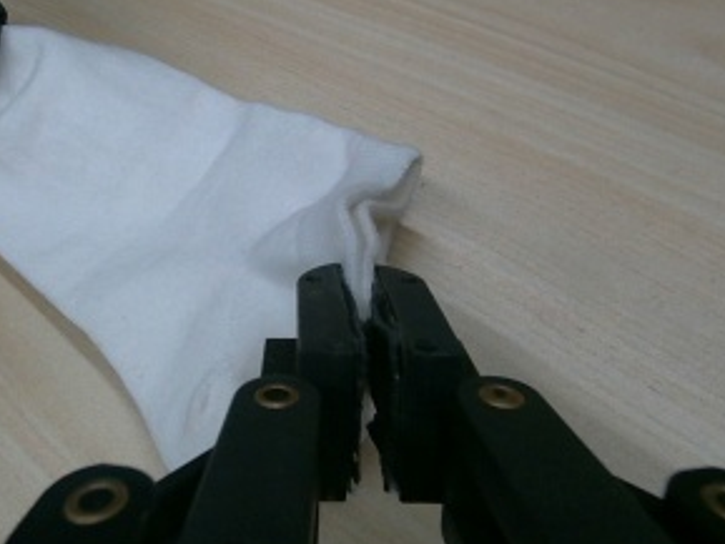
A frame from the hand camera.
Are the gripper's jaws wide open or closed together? The jaws are closed together, pinching the fabric.
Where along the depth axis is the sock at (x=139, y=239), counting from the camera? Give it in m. around 0.155 metres
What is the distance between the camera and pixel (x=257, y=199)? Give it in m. around 0.142 metres
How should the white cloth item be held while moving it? Grip the edge firmly, lift gently
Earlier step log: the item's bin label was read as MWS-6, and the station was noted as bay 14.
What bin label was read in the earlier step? MWS-6
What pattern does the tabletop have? Light wood grain
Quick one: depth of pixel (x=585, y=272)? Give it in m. around 0.139 metres
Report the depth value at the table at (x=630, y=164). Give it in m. around 0.150 metres
